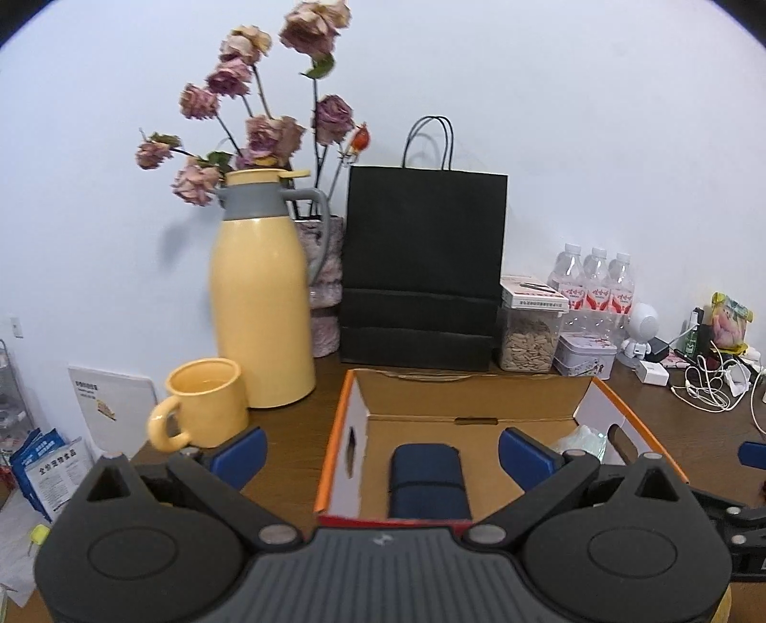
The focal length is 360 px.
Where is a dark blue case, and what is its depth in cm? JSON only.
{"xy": [427, 484], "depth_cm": 30.6}
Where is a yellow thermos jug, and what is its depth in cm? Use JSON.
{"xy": [261, 297], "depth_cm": 41.7}
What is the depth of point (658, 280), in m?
0.615
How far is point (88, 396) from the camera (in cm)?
86.7
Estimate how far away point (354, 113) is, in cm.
56.0
